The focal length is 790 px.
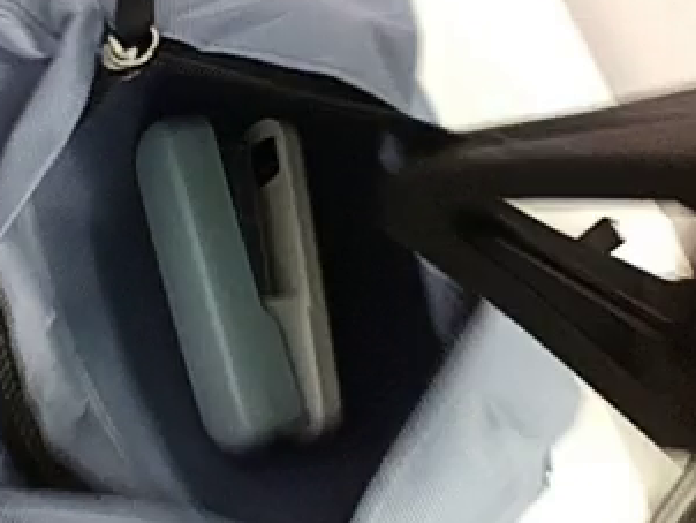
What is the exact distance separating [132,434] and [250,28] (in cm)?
12.2

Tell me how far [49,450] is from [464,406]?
0.365 feet

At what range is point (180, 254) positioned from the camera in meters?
0.23

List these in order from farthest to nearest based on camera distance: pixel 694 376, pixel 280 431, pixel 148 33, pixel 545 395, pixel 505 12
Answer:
1. pixel 505 12
2. pixel 280 431
3. pixel 545 395
4. pixel 148 33
5. pixel 694 376

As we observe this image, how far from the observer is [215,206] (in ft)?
0.77

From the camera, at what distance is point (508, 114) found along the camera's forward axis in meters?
0.56

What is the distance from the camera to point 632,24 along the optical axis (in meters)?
0.65

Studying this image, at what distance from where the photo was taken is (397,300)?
25.3cm

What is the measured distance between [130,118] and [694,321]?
0.18 m

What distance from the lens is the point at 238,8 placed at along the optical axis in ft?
0.62

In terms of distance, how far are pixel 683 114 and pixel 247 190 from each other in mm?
147

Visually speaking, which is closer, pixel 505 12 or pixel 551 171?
pixel 551 171

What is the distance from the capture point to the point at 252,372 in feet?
0.76

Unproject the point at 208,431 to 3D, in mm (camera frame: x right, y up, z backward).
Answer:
(-42, -52, -233)

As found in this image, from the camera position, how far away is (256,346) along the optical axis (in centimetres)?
23.4

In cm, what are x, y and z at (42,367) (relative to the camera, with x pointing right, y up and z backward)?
(-8.5, -3.0, -20.7)

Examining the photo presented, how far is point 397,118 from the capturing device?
0.16m

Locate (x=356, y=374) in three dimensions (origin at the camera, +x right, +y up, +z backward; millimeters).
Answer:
(3, -36, -252)

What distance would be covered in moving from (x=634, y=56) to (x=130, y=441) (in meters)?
0.59

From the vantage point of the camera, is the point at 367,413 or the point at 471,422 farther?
the point at 367,413

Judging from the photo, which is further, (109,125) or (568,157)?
(109,125)

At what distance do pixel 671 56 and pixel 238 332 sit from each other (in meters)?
0.55

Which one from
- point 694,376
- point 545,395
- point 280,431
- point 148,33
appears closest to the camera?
point 694,376
